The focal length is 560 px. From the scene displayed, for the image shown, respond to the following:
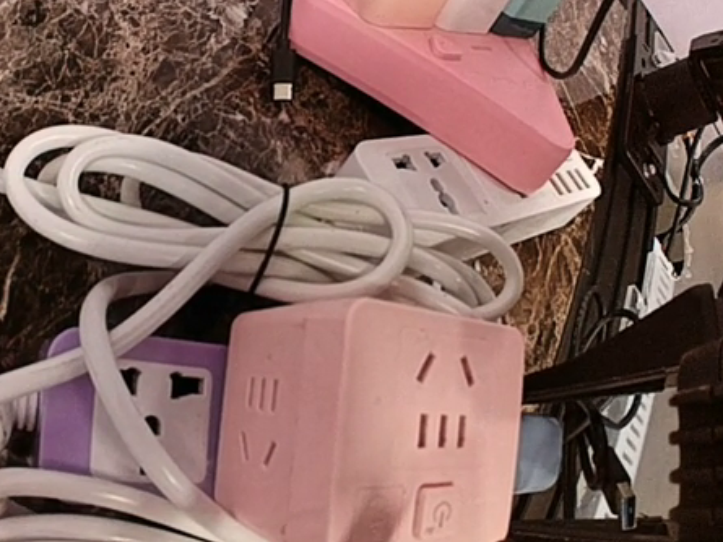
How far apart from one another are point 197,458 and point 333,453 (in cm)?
6.0

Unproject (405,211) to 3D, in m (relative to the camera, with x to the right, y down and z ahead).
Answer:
(0.014, -0.019, 0.176)

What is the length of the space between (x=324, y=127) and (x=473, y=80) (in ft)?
0.22

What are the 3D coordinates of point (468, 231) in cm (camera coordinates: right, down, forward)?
(3.7, -1.4, 19.2)

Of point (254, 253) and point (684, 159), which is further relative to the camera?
point (684, 159)

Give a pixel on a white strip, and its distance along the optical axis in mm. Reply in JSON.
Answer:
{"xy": [478, 189], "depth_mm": 227}

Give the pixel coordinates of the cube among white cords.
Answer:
[367,434]

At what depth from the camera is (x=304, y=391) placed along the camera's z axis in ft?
0.39

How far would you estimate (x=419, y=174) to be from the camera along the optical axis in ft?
0.70

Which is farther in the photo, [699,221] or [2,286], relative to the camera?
[699,221]

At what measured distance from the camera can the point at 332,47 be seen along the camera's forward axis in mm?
215

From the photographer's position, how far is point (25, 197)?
13.0cm

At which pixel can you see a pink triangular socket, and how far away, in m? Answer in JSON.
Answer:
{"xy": [445, 70], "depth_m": 0.210}

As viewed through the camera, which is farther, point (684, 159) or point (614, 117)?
point (684, 159)

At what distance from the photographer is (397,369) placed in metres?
0.12

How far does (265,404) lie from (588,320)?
26.3 cm

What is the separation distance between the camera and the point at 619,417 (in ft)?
1.10

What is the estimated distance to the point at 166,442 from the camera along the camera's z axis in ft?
0.47

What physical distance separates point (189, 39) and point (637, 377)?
0.653ft

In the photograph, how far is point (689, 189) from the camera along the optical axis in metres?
0.47

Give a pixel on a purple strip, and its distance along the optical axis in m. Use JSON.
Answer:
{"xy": [186, 417], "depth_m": 0.148}

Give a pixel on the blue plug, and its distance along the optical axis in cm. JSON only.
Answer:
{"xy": [535, 455], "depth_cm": 16.2}
